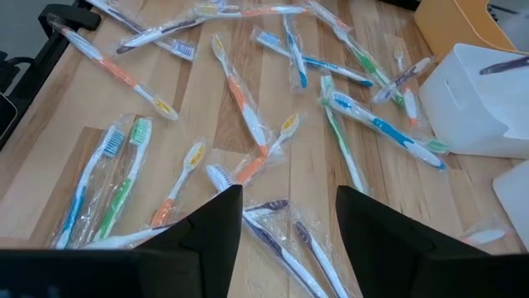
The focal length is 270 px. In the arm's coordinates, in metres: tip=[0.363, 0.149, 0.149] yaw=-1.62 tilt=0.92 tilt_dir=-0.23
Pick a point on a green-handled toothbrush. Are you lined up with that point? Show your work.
Green-handled toothbrush: at (142, 127)
Spot straight below the gripper: (237, 260)
Offset right in the image ≈ -0.105 m
Offset up in the image ≈ 0.119 m
Image right, in the arm's axes = (cos(yaw), sin(yaw)) = (cos(-1.62), sin(-1.62)) = (-0.049, -0.999)
Image up, in the arm's axes = (-sin(yaw), cos(yaw)) = (0.999, -0.049)
Move = offset right * image right + offset up * image up = -0.105 * (-0.049, -0.999) + 0.119 * (0.999, -0.049) = (0.124, 0.099) m
New position = tip + move = (0.363, 0.149) + (0.124, 0.099) = (0.487, 0.248) m
Distance to move = sqrt(0.124^2 + 0.099^2) = 0.159 m
Lined up (within 0.02 m)? 0.159 >= 0.02, so no
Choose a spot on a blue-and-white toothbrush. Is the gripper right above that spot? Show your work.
Blue-and-white toothbrush: at (107, 150)
Spot straight below the gripper: (237, 260)
Offset right in the image ≈ -0.132 m
Offset up in the image ≈ 0.092 m
Image right, in the arm's axes = (cos(yaw), sin(yaw)) = (cos(-1.62), sin(-1.62)) = (-0.049, -0.999)
Image up, in the arm's axes = (-sin(yaw), cos(yaw)) = (0.999, -0.049)
Move = offset right * image right + offset up * image up = -0.132 * (-0.049, -0.999) + 0.092 * (0.999, -0.049) = (0.098, 0.127) m
New position = tip + move = (0.363, 0.149) + (0.098, 0.127) = (0.461, 0.276) m
Distance to move = sqrt(0.098^2 + 0.127^2) = 0.160 m
Lined up (within 0.02 m)? 0.160 >= 0.02, so no
